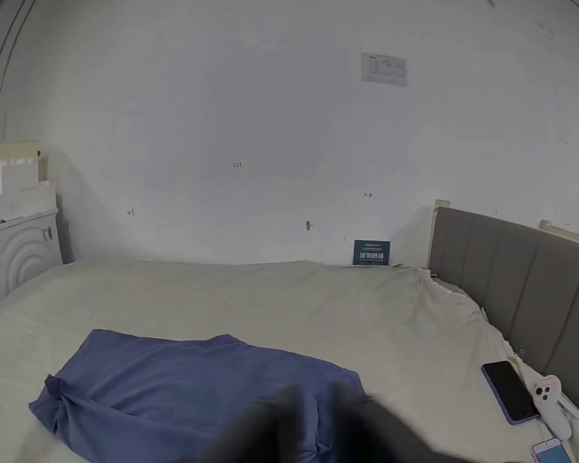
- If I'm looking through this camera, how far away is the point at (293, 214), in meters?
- About 1.191 m.
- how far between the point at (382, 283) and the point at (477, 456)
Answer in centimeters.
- About 71.2 cm.
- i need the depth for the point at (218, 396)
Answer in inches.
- About 14.4 in.
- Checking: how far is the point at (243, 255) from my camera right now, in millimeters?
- About 1244 mm.
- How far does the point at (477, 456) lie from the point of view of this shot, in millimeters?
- About 196 mm.
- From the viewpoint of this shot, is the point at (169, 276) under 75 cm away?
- No.
